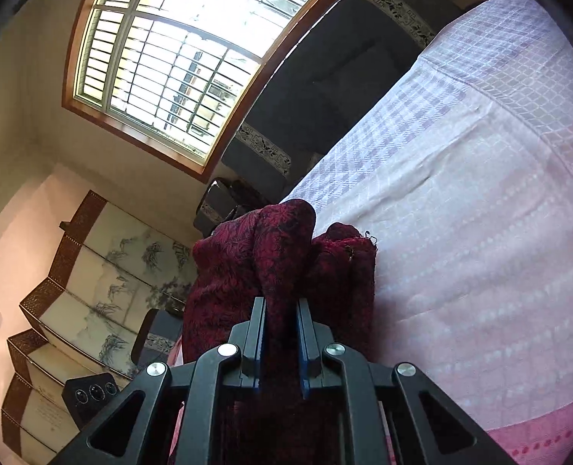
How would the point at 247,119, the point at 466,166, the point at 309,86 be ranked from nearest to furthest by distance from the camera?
the point at 466,166, the point at 309,86, the point at 247,119

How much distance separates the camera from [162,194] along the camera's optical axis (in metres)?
1.828

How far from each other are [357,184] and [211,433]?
0.256m

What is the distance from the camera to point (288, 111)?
1.036 m

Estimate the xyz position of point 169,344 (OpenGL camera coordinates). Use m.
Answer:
(-0.857, -0.810, -1.422)

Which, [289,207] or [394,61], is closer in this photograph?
[289,207]

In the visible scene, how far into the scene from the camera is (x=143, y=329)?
145.0 centimetres

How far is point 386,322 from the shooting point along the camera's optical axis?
132mm

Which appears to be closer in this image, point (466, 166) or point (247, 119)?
point (466, 166)

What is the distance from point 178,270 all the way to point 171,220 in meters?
0.489

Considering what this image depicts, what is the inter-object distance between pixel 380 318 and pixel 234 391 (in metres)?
0.111

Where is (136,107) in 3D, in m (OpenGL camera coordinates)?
(-1.239, 1.074, -1.462)

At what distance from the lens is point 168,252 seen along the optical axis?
199.9 centimetres

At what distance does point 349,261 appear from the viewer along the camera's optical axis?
128mm

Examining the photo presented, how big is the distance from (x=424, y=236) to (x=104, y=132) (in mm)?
2259

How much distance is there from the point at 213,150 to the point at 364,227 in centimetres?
150.9

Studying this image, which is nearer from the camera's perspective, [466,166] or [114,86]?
[466,166]

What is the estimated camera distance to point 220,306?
0.406 feet

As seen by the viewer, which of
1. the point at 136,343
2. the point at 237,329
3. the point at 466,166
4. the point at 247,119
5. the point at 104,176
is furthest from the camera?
the point at 104,176

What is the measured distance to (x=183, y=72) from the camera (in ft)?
4.124

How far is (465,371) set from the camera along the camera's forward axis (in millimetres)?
71

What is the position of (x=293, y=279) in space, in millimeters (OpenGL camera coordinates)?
(3, -23, -113)

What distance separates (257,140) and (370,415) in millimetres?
1302
